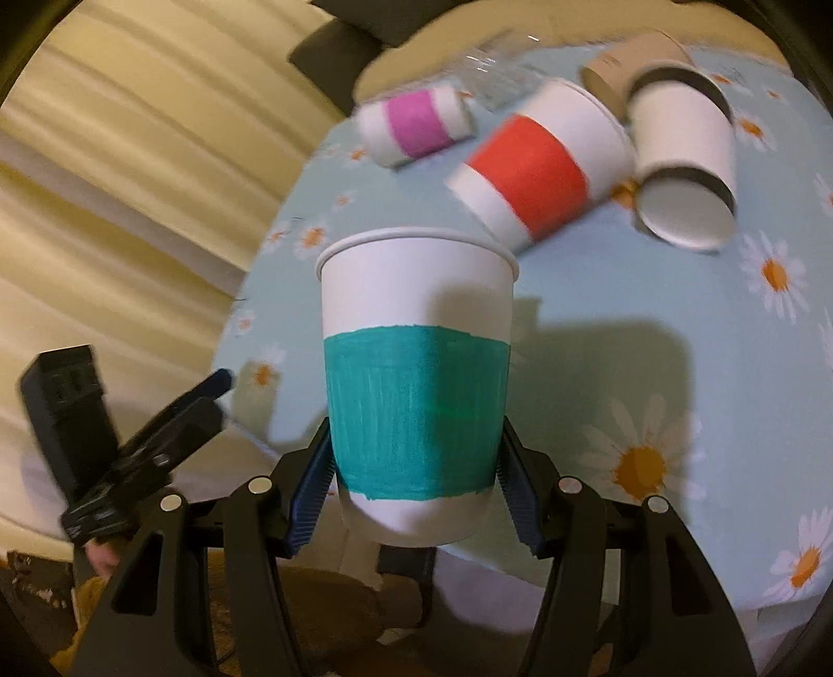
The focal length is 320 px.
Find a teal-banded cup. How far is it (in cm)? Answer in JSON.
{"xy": [417, 304], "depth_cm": 8.2}
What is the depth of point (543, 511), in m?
0.07
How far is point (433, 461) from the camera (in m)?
0.08
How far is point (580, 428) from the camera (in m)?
0.13
